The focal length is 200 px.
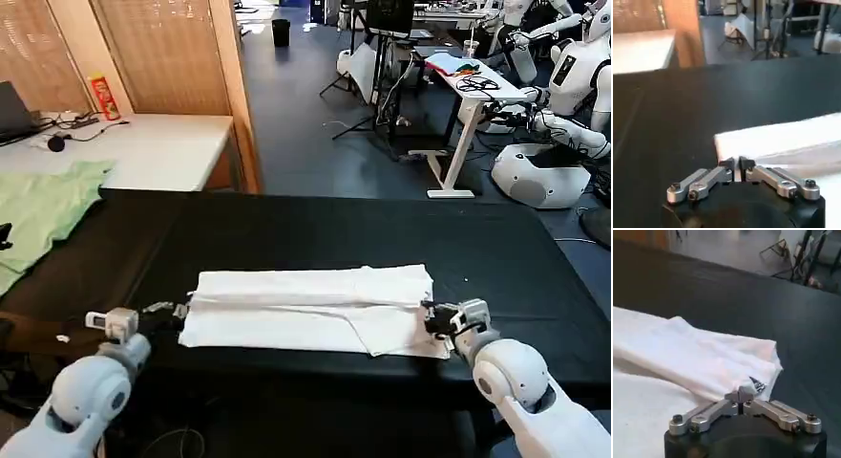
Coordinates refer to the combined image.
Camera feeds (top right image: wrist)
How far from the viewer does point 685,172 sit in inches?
11.54

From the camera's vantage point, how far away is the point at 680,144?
345 millimetres

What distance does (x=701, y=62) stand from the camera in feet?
3.519

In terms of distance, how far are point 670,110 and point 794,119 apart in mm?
251

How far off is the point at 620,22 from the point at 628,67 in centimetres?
74.7

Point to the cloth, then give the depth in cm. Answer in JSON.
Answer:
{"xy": [827, 139], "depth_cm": 28.4}

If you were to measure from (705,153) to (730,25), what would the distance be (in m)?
3.482

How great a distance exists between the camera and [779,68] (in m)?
0.579

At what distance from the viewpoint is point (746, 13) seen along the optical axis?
3.863 m

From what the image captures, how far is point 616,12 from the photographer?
1178 mm

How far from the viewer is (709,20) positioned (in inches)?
217.35

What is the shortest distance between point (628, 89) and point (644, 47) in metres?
0.392

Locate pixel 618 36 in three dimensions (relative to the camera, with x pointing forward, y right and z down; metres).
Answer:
(1.054, -0.561, -0.403)

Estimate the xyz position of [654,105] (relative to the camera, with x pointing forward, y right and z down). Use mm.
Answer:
(453, -160, -18)

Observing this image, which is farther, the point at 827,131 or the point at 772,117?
the point at 772,117

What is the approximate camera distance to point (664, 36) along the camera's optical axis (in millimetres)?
976

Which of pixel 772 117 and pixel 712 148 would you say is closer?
pixel 712 148

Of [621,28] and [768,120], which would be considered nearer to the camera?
[768,120]
